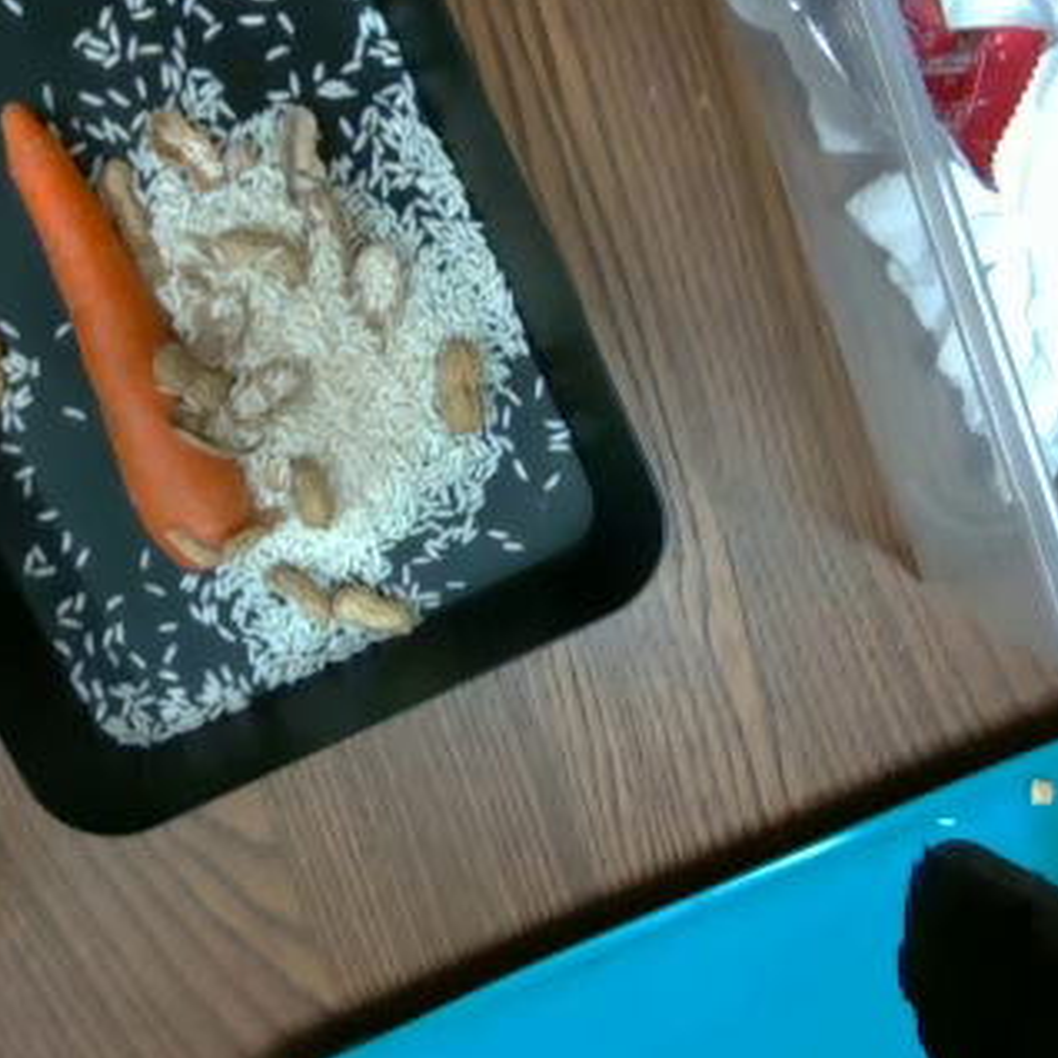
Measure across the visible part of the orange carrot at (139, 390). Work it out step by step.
True span ≈ 13.3 cm
Endpoints: (4, 119), (218, 548)
Span in the image = √((218 − 4)² + (548 − 119)²) = 479 px
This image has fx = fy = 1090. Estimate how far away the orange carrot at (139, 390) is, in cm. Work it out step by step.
Depth = focal length × true span / span in the image = 1090 × 13.3 / 479 = 30.3 cm
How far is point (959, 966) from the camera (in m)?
0.09
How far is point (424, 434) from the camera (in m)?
0.32
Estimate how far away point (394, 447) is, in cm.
31.7
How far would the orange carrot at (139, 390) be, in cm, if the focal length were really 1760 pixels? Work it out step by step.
Depth = focal length × true span / span in the image = 1760 × 13.3 / 479 = 48.9 cm
